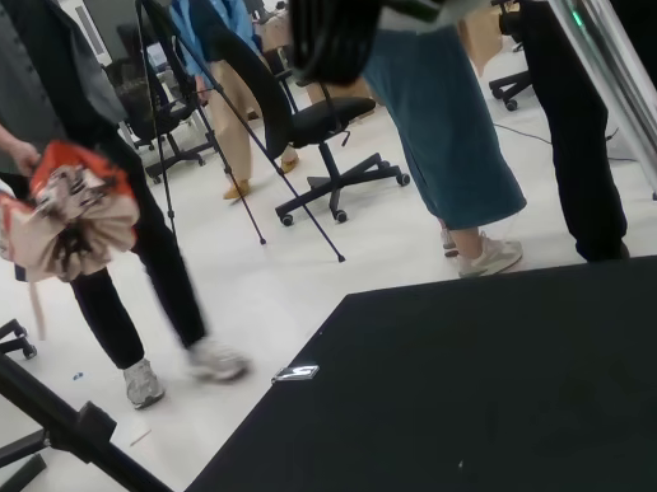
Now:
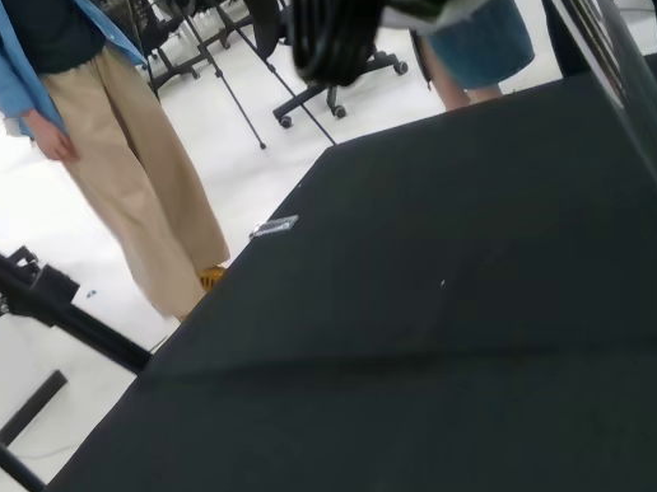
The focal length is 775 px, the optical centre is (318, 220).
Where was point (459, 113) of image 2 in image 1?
[473, 282]
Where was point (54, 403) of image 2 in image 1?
[32, 490]
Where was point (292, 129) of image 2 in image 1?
[292, 227]
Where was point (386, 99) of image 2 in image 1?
[387, 208]
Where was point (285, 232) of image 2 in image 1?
[307, 382]
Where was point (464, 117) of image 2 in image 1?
[478, 287]
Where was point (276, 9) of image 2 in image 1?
[289, 113]
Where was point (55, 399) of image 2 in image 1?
[33, 486]
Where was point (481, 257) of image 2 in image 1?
[495, 444]
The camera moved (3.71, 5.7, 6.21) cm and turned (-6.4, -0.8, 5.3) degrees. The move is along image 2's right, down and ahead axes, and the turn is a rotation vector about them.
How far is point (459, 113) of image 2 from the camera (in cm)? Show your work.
Match in image 1: (473, 282)
Lens distortion: small
Corrected for the turn = (473, 282) rotated by (6.4, 0.8, -5.3) degrees = (485, 180)
Shift in y = 180 - 113 = 67 px
Pixels from centre = 180 - 220 = -40 px
Depth = (focal length · move down - pixels from centre · move ahead) / shift = (775 · 5.7 - (-40) · 6.21) / 67 = (4417.5 - (-248.4)) / 67 = 4665.9 / 67 = 69.6 cm
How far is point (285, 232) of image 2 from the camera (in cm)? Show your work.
Match in image 1: (307, 382)
Lens distortion: small
Corrected for the turn = (307, 382) rotated by (6.4, 0.8, -5.3) degrees = (329, 293)
Shift in y = 293 - 232 = 61 px
Pixels from centre = 293 - 220 = 73 px
Depth = (focal length · move down - pixels from centre · move ahead) / shift = (775 · 5.7 - 73 · 6.21) / 61 = (4417.5 - 453.33) / 61 = 3964.17 / 61 = 65.0 cm
